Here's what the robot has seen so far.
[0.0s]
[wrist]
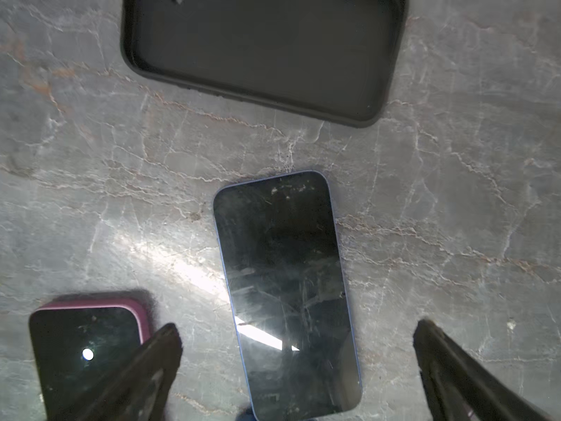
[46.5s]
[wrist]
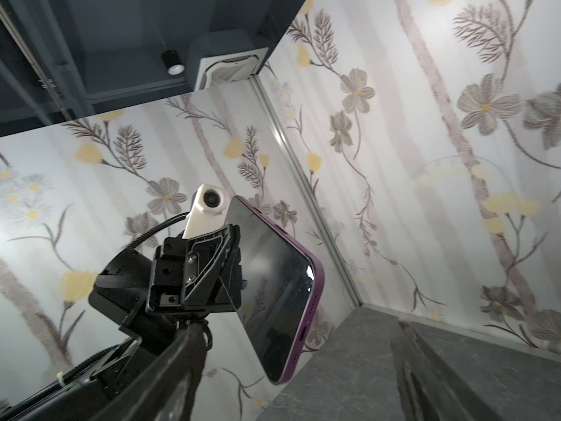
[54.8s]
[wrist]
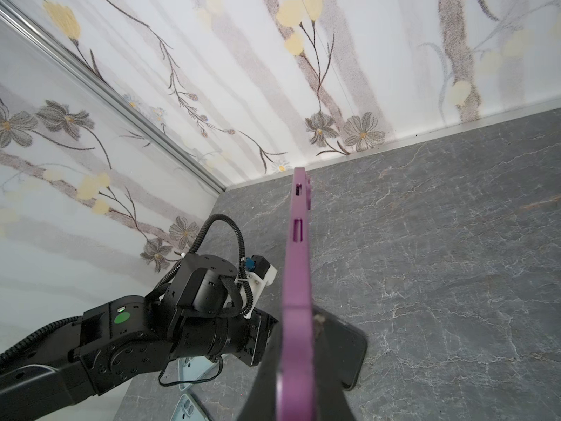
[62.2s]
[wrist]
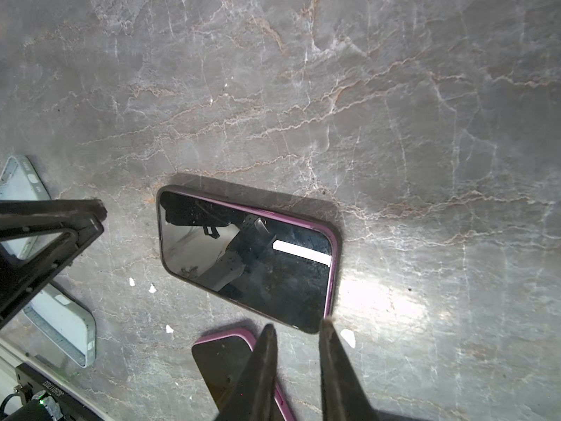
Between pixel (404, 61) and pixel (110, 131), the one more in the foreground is pixel (404, 61).
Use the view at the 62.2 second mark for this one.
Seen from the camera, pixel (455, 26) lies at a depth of 0.104 metres.
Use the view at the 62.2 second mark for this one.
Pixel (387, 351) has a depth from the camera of 0.152 metres.
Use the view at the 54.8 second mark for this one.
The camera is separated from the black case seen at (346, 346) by 0.377 metres.
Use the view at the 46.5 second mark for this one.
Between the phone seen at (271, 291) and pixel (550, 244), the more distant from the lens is pixel (550, 244).
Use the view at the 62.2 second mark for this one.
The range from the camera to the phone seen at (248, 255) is 0.173 metres.
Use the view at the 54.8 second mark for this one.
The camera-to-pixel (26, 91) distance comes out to 0.601 metres.
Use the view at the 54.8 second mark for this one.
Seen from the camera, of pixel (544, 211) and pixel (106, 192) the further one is pixel (106, 192).
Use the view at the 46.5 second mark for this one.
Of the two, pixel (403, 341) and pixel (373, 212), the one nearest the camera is pixel (403, 341).
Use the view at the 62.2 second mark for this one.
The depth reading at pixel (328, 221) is 0.152 metres.
